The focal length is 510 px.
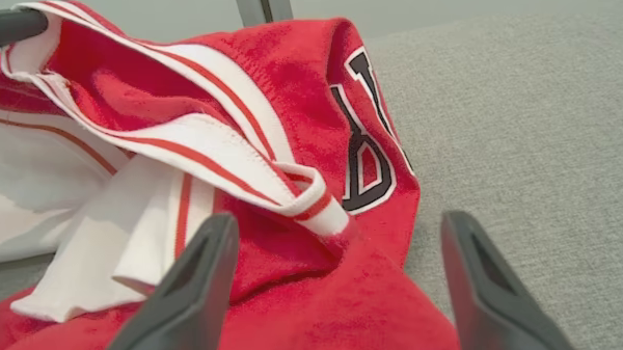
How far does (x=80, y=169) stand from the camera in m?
0.251

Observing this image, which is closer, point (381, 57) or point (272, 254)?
point (272, 254)

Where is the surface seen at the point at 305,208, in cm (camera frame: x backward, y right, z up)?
(-17.7, -0.2, -1.2)

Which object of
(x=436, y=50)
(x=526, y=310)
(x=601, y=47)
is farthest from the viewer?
(x=436, y=50)

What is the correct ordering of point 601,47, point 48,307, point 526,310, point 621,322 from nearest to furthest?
point 526,310 → point 621,322 → point 48,307 → point 601,47

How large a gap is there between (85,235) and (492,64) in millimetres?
275

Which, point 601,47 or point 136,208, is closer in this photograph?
point 136,208

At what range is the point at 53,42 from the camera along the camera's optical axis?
231 mm

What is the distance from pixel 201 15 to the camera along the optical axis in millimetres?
792

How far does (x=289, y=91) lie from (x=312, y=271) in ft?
0.243

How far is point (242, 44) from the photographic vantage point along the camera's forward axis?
0.222 m

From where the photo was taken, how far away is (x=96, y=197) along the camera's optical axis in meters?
0.238

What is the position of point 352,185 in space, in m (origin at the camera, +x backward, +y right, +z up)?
(-0.219, 0.018, -0.005)

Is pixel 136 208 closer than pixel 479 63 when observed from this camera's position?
Yes

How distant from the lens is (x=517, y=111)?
296 mm

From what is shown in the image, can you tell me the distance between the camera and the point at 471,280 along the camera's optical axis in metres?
0.086

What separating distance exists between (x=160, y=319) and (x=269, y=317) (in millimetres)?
109

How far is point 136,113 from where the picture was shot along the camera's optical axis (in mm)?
215

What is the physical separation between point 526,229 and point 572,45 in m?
0.196

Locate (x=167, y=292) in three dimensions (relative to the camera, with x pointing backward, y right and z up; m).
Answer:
(-0.087, -0.024, -0.020)

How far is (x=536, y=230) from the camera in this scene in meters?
0.220

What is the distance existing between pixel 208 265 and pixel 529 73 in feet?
0.977

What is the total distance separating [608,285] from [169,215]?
6.68 inches
